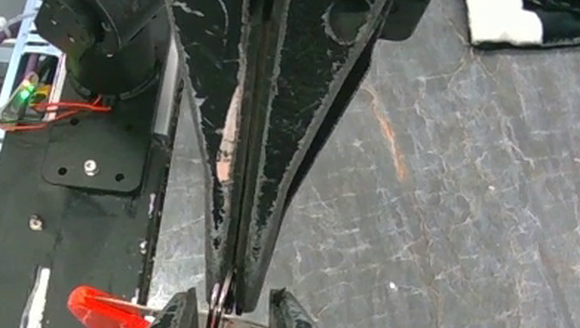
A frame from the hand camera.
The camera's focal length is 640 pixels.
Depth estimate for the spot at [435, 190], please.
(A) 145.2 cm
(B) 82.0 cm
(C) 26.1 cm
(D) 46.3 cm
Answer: (D) 46.3 cm
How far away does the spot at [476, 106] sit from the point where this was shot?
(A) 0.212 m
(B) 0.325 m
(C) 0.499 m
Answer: (C) 0.499 m
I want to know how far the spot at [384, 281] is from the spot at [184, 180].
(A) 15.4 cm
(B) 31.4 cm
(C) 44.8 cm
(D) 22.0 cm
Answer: (A) 15.4 cm
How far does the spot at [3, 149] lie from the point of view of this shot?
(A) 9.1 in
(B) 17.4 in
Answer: (B) 17.4 in
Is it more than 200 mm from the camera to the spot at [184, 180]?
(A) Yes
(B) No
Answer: (A) Yes
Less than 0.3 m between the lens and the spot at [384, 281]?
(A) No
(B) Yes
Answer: (A) No
